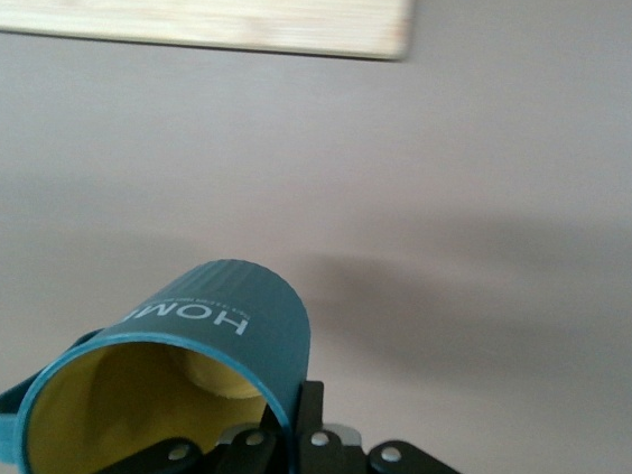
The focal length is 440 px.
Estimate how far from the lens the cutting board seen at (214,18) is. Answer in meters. 0.308 meters, roughly.
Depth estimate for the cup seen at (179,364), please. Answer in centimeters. The camera is 21.2 centimeters from the cup seen at (179,364).
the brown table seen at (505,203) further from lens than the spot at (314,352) No
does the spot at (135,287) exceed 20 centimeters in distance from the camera Yes
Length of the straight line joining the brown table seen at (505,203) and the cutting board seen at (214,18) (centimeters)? Straight line: 24.3 centimeters.
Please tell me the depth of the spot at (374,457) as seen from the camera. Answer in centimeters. 10.7 centimeters or so.
